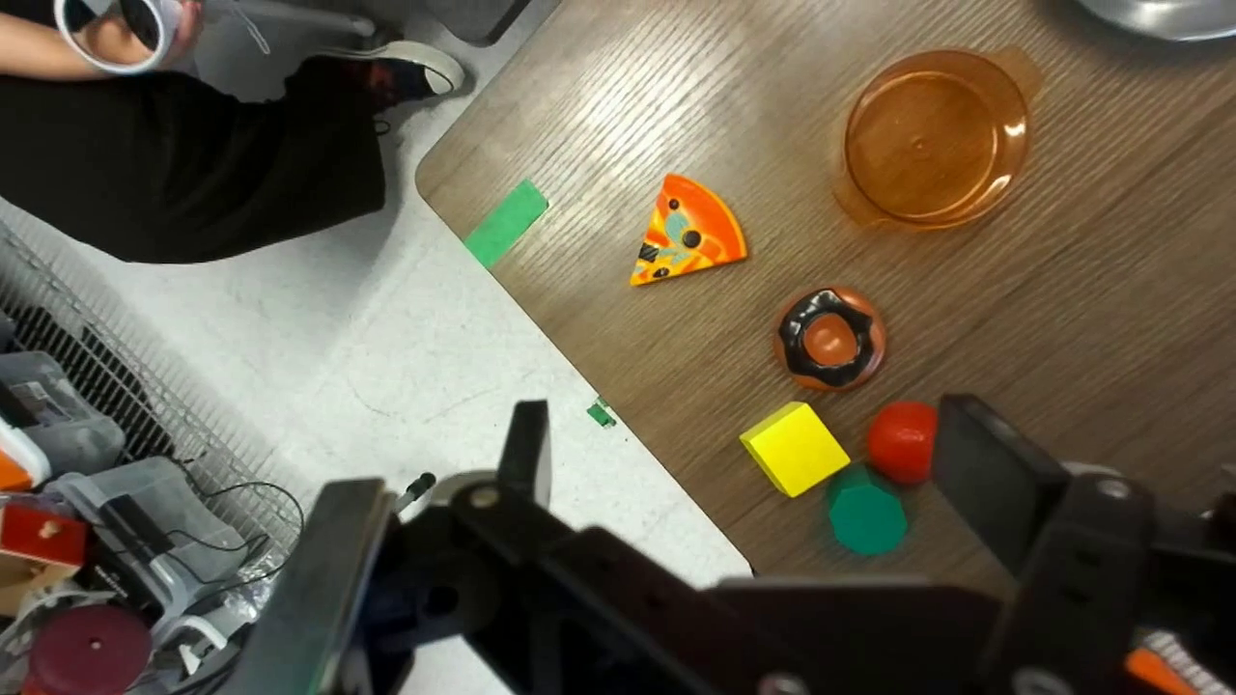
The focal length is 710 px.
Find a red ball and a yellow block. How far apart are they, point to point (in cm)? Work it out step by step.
Red ball: pixel (899, 437), depth ≈ 37.5 cm
Yellow block: pixel (792, 445), depth ≈ 39.5 cm
Gap across the image ≈ 5.2 cm
Depth gap = 39.5 - 37.5 = 2.0 cm
Straight-line distance = √(gap across the image² + depth gap²) = √(5.2² + 2.0²) = 5.6 cm
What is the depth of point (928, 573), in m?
0.415
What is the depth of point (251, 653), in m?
0.082
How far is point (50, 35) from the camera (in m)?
0.676
